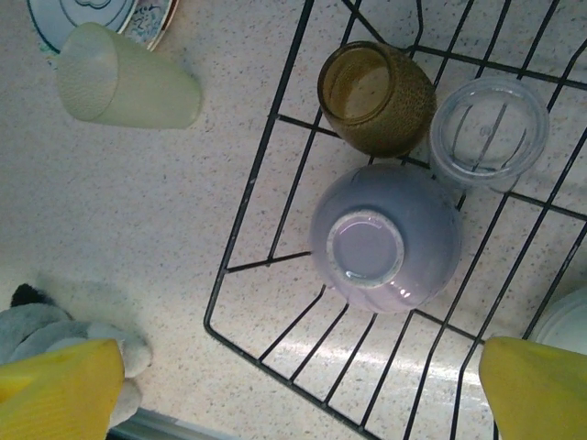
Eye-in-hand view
If this photo were rotated 90 degrees counterclockwise, would the dish rack near [545, 205] end up nearer the top or bottom?
top
A vertical partition drawn in the image halfway between the brown textured cup near [376, 95] and the pale frosted translucent cup near [113, 82] splits the picture in two. Which part holds the brown textured cup near [376, 95]: left or right?
right
